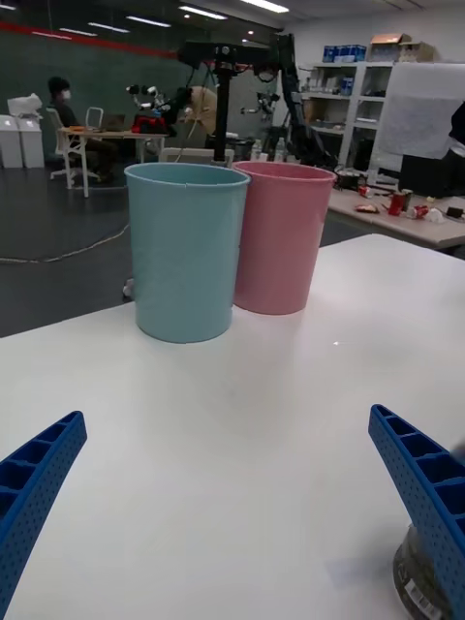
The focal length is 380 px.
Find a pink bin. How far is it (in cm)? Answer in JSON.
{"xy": [282, 237], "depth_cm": 57.2}
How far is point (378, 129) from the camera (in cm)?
607.6
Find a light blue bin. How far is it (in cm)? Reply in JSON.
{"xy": [186, 253], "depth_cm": 47.6}
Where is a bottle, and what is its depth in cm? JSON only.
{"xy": [415, 581], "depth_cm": 25.9}
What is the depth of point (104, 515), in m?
0.31
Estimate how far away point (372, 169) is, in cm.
251.5
